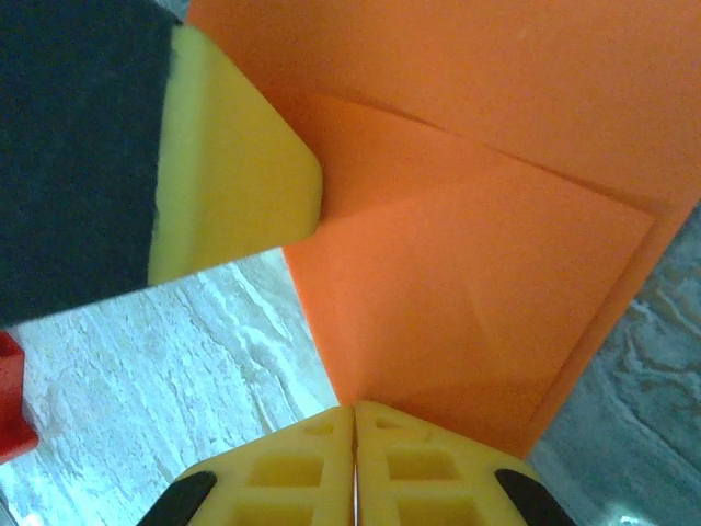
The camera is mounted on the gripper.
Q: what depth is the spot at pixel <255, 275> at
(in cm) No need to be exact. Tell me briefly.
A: That's 10 cm.
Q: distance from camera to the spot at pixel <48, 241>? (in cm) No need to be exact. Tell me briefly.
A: About 5 cm.
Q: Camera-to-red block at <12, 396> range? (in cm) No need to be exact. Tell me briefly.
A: Looks like 19 cm.
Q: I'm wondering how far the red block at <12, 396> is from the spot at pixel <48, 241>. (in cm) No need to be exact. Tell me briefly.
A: About 19 cm.
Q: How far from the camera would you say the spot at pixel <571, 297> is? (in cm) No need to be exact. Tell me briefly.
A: That's 7 cm.
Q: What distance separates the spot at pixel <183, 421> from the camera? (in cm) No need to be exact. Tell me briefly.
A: Its depth is about 13 cm.
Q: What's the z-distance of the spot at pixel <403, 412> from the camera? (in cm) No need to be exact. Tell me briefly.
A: Looks like 9 cm.
